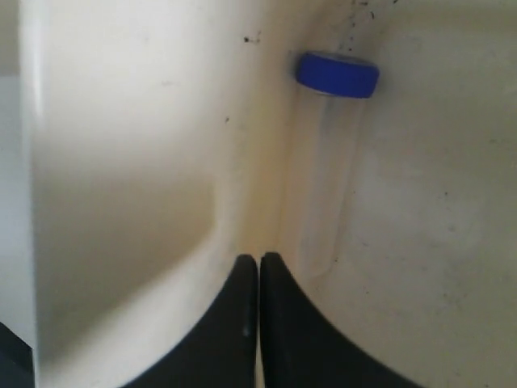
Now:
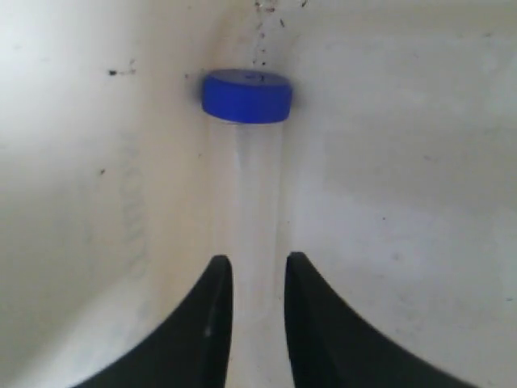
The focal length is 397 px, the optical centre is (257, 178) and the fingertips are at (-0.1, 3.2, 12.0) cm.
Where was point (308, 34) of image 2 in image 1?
[396, 26]
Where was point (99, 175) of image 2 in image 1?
[225, 122]
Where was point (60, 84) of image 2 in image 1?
[215, 42]
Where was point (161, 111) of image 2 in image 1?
[268, 79]
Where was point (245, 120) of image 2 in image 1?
[336, 92]
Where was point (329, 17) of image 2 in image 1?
[416, 13]
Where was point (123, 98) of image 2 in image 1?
[248, 62]
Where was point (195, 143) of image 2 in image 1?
[285, 111]
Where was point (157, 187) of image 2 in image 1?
[255, 143]
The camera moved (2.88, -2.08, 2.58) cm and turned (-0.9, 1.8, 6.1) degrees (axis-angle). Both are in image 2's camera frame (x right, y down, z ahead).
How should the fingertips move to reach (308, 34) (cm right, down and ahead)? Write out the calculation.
In image 1: (396, 26)
Lens distortion: small
Corrected for the turn = (396, 26) rotated by (0.9, -1.8, -6.1) degrees = (366, 7)
Disparity in x = 366 - 308 = 58 px
Pixels from centre = 366 - 257 = 109 px
Depth = (focal length * move right - pixels from centre * move ahead) / disparity = (397 * 2.88 - 109 * 2.58) / 58 = (1143.36 - 281.22) / 58 = 862.14 / 58 = 14.9 cm
Right of the camera = (x - centre x) * depth / focal length = (308 - 257) * 14.9 / 397 = 1.9 cm
Down from the camera = (y - centre y) * depth / focal length = (34 - 178) * 14.9 / 397 = -5.4 cm
From the fingertips = (right, down, depth) - fingertips = (1.9, -5.4, 14.9) - (-0.1, 3.2, 12.0) = (2.0, -8.6, 2.9) cm
Is that point where the fingertips would close? no
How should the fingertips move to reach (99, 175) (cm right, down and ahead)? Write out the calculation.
In image 1: (225, 122)
Lens distortion: small
Corrected for the turn = (225, 122) rotated by (0.9, -1.8, -6.1) degrees = (206, 120)
Disparity in x = 206 - 99 = 107 px
Pixels from centre = 206 - 257 = -51 px
Depth = (focal length * move right - pixels from centre * move ahead) / disparity = (397 * 2.88 - (-51) * 2.58) / 107 = (1143.36 - (-131.58)) / 107 = 1274.94 / 107 = 11.9 cm
Right of the camera = (x - centre x) * depth / focal length = (99 - 257) * 11.9 / 397 = -4.7 cm
Down from the camera = (y - centre y) * depth / focal length = (175 - 178) * 11.9 / 397 = -0.1 cm
From the fingertips = (right, down, depth) - fingertips = (-4.7, -0.1, 11.9) - (-0.1, 3.2, 12.0) = (-4.6, -3.3, -0.1) cm
Is that point where the fingertips would close? no
